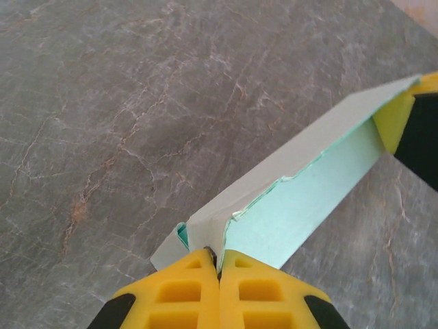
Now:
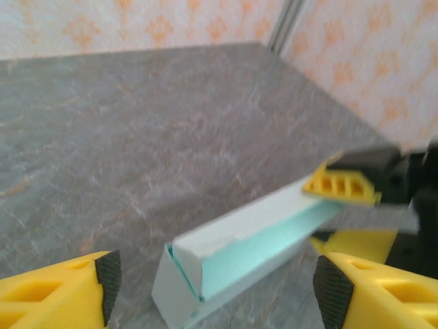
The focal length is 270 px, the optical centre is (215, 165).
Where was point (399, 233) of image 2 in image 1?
moved
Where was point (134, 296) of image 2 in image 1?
[154, 253]
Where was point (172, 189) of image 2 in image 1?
[163, 116]
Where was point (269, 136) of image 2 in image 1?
[265, 23]
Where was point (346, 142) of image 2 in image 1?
[354, 19]
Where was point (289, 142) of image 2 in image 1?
[290, 28]
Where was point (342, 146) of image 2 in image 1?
[349, 24]
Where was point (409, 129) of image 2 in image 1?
out of view
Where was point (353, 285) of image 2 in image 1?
on the gripper
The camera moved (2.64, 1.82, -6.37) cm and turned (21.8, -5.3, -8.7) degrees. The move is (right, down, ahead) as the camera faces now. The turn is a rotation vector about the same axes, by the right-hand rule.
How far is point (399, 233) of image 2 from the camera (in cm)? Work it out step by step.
Match in image 1: it moved, so can't triangulate
Depth by eye ≈ 19.6 cm
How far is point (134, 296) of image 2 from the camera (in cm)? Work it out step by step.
Match in image 1: (154, 253)
Lens distortion: small
With the camera's turn undone = (154, 253) rotated by (-21.8, 5.3, 8.7) degrees = (145, 374)
Shift in y = 374 - 296 = 78 px
Pixels from centre = 374 - 165 = 209 px
Depth = (focal length · move down - pixels from centre · move ahead) / shift = (270 · 1.82 - 209 · (-6.37)) / 78 = (491.4 - (-1331.33)) / 78 = 1822.73 / 78 = 23.4 cm
